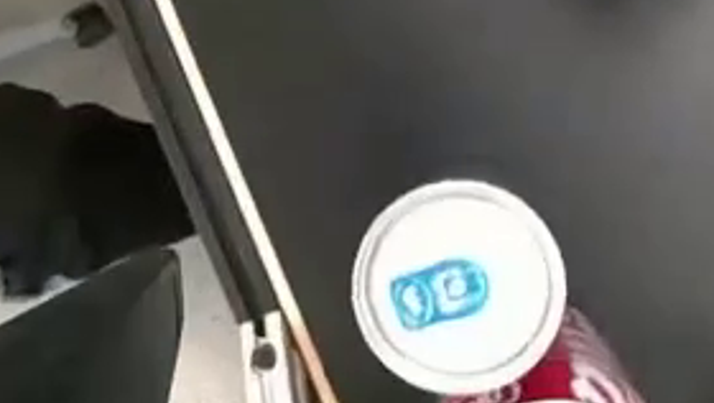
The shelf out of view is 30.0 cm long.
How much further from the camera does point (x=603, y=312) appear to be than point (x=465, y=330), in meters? 0.122
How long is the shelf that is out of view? 30.0 cm
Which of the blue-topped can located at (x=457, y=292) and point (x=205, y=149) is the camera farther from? point (x=205, y=149)
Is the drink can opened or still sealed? It looks sealed.
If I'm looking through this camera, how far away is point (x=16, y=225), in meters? 0.628
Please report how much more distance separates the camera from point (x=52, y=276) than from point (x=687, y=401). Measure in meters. 0.368
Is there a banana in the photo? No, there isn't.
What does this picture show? It shows a red can with a pale round top and a blue tab on a dark surface, next to a pale strip with dark items on the left.
